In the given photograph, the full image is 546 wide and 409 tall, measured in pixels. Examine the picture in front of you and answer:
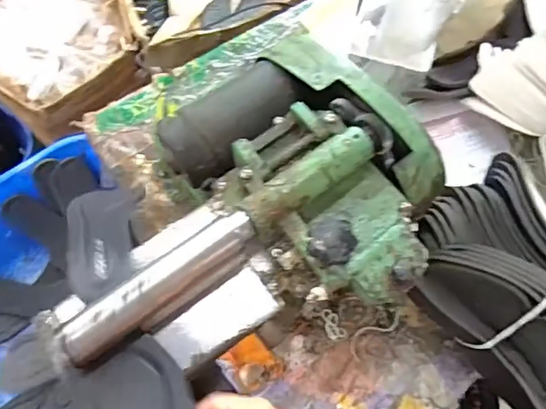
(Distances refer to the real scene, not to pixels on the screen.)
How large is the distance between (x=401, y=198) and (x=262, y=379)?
0.944ft

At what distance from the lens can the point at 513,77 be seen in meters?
0.700

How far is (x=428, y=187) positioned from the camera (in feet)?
1.696

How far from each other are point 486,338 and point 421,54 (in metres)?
0.390

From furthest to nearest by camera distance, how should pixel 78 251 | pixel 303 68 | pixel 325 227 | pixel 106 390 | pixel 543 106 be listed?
1. pixel 543 106
2. pixel 303 68
3. pixel 78 251
4. pixel 106 390
5. pixel 325 227

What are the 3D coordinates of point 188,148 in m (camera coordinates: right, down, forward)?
(-0.090, -0.061, 0.529)

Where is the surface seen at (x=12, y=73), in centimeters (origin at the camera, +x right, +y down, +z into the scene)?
(-58.0, -29.3, 107.2)

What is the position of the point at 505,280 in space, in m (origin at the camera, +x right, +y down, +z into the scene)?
(0.235, 0.075, 0.531)

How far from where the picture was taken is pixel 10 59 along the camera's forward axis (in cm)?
110.0

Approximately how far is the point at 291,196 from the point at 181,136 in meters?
0.161

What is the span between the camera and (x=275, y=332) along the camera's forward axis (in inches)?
17.91

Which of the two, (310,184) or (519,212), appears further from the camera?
(519,212)

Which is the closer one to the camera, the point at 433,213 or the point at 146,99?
the point at 433,213

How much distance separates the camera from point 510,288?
1.737 ft

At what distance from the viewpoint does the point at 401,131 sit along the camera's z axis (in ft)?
1.647

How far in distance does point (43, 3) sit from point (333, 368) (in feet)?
3.562

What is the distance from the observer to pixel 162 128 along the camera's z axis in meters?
0.545

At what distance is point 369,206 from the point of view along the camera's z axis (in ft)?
1.581

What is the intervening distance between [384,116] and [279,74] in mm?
129

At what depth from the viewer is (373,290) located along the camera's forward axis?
456 millimetres

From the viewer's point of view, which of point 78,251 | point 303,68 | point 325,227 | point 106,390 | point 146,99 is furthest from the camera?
point 146,99

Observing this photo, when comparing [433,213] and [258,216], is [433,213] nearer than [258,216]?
No

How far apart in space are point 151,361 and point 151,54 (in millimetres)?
737
